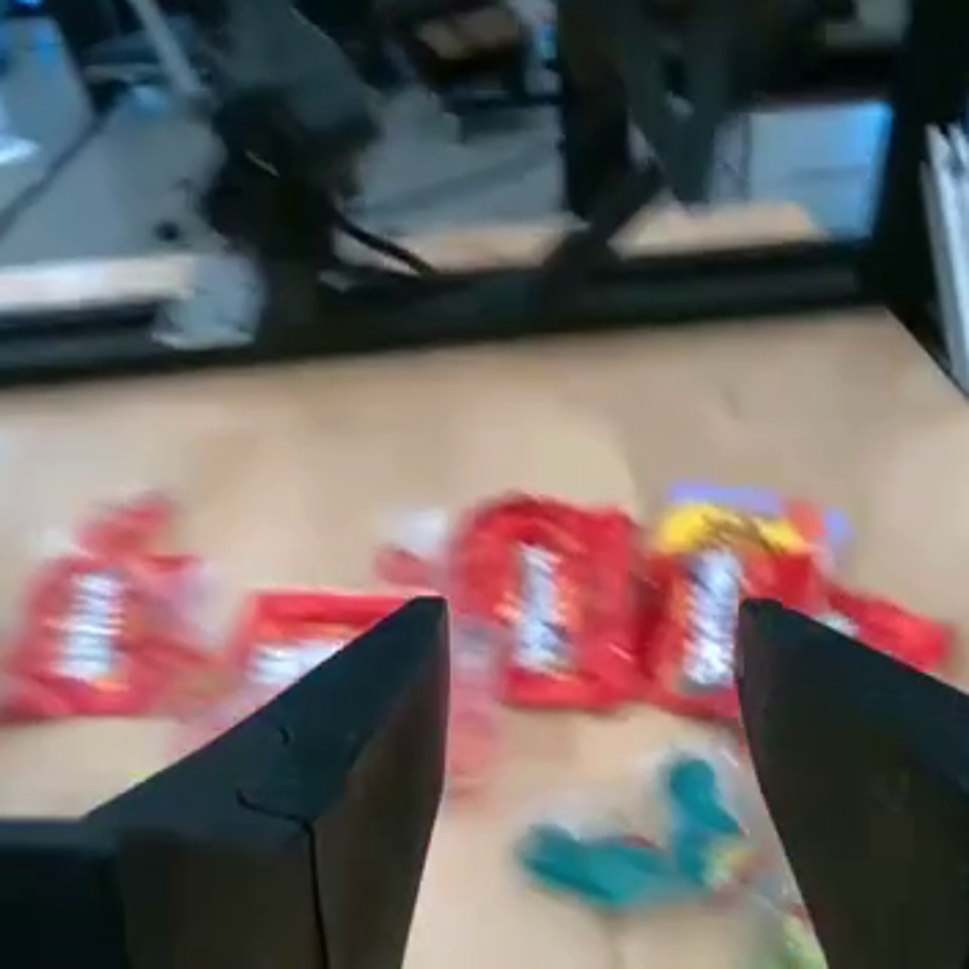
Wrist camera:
Query: Relative to the gripper's current aim, how far over and up or down is the blue sweet near (698,808)?
Result: Right: 4.5 cm, down: 14.1 cm.
Query: How far in the gripper's pointing direction does the blue sweet near (698,808) lie beyond the fingertips?
Result: 13.7 cm.
